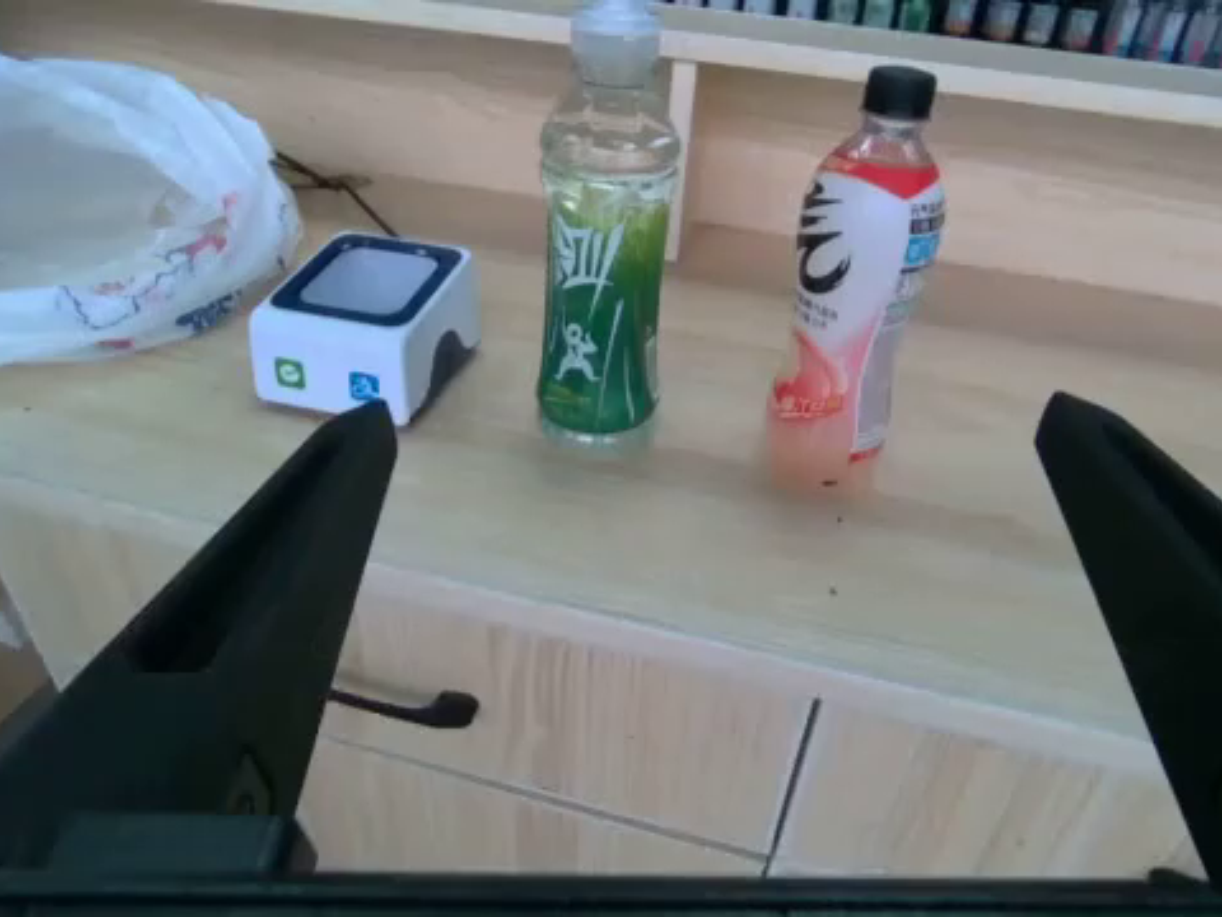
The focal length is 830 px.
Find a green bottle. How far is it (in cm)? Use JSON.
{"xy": [604, 243], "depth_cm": 38.8}
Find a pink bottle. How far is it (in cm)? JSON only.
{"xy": [856, 278], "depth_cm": 37.0}
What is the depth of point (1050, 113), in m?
0.647
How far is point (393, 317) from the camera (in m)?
0.449
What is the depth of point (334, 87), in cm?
79.6
